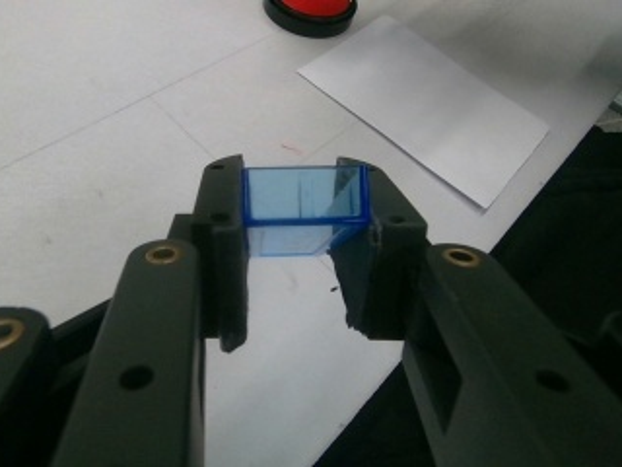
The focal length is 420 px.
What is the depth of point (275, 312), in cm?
19.5
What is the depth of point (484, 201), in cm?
24.6
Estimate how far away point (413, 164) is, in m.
0.25
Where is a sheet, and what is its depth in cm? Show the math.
Location: (424, 94)
Edge pixels: (342, 43), (518, 168)
Size in the image = √((518 − 342)² + (168 − 43)²) = 216 px
Actual size ≈ 14.5 cm
Distance = focal length × actual size ÷ size in the image = 420 × 14.5 ÷ 216 = 28.2 cm
